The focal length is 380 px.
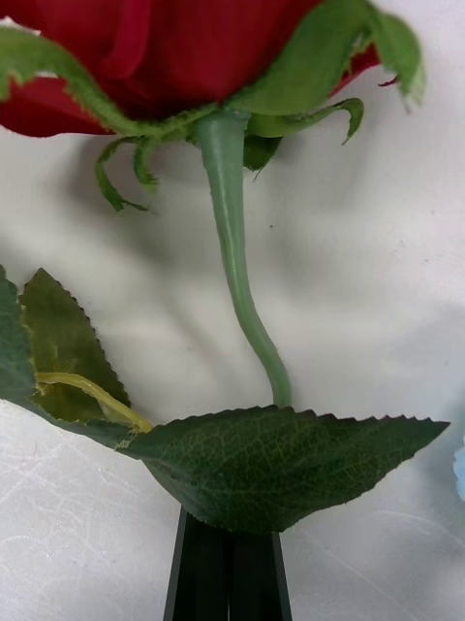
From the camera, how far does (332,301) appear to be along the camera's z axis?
0.103 metres

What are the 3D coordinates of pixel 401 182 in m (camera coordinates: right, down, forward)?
(0.046, -0.035, 0.102)

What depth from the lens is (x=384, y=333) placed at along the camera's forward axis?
0.104 m

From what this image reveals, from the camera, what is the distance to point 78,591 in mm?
106

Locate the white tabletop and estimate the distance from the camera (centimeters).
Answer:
[388, 273], 10.3 centimeters

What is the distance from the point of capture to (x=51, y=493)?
10.5 cm

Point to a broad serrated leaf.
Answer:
(280, 467)

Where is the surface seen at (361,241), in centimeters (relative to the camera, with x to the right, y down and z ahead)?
(3.5, -1.9, 10.3)

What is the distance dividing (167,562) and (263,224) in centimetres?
9.8

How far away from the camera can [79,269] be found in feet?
0.336

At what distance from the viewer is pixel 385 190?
0.102 metres

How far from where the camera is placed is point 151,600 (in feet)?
0.350

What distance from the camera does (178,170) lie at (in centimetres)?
10.2

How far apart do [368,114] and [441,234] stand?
1.49 inches

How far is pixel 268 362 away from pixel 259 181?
0.048 metres
